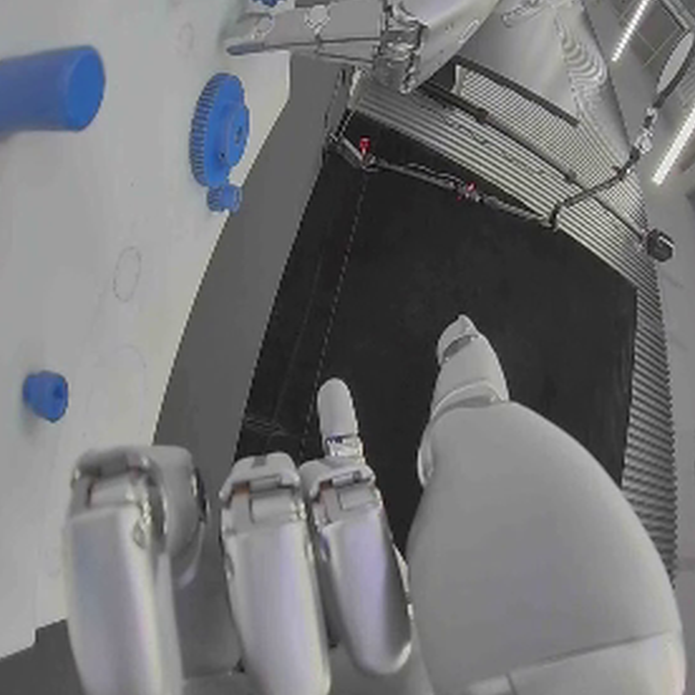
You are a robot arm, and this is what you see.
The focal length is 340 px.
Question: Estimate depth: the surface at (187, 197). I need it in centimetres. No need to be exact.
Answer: 22 cm.

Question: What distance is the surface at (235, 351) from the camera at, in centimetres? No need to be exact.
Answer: 45 cm.

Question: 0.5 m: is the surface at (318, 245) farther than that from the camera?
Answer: Yes.

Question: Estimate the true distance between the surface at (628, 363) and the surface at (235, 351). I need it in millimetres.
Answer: 1480 mm.

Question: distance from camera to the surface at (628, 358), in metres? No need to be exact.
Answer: 1.11 m.

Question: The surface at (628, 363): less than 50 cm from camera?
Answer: No.

